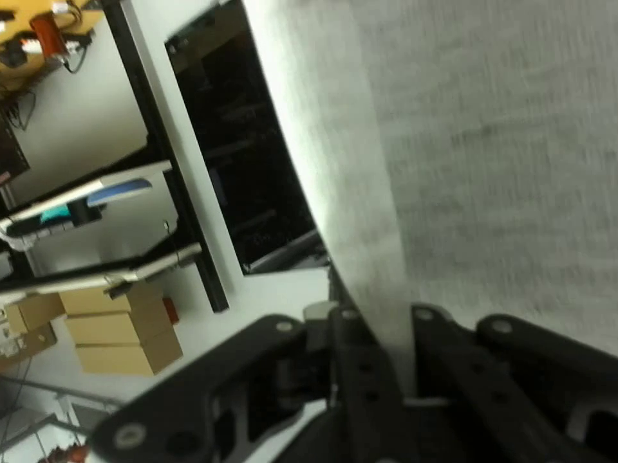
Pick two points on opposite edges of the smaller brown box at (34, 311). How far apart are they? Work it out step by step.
Actual size ≈ 15.2 cm
Opposite edges: (29, 297), (40, 326)
Size in pixels = sqrt((40 - 29)^2 + (326 - 297)^2) = 31 px
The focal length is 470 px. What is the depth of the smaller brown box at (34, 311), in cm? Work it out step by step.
Distance from the camera = focal length * actual size / size in pixels = 470 * 15.2 / 31 = 230.5 cm
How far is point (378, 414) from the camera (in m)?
0.083
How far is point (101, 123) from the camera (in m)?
2.222
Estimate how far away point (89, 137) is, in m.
2.319
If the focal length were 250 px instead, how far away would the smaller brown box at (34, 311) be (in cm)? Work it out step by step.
Distance from the camera = focal length * actual size / size in pixels = 250 * 15.2 / 31 = 122.6 cm
